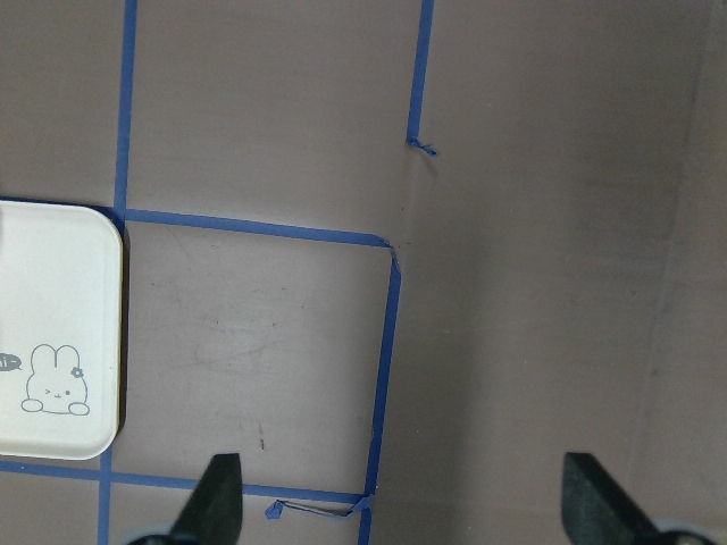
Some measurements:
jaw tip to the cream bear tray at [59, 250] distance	40.6 cm.
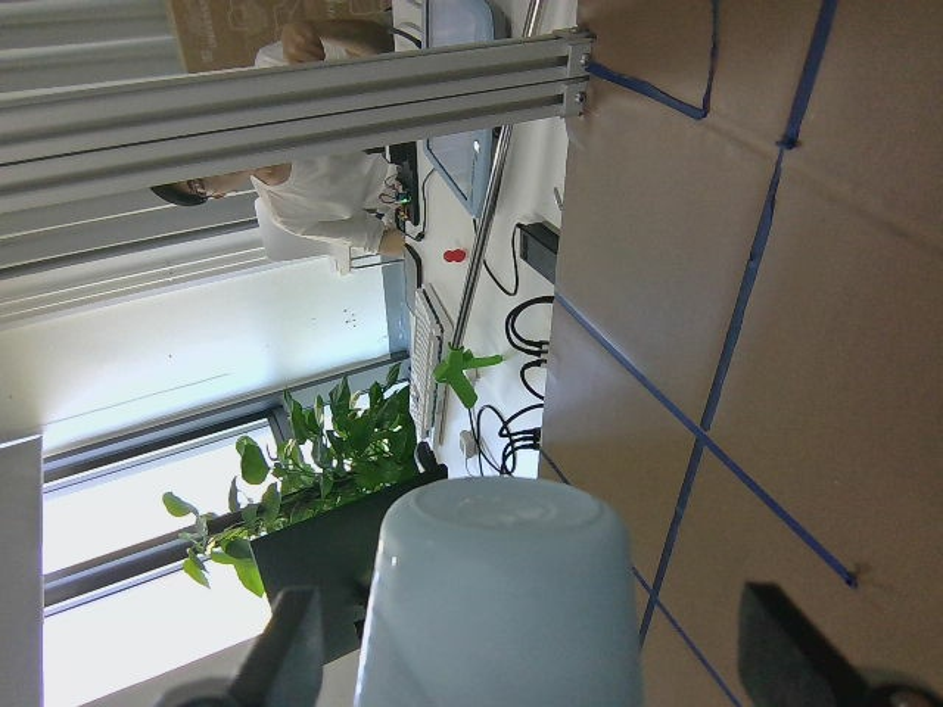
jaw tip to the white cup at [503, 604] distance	2.5 cm.
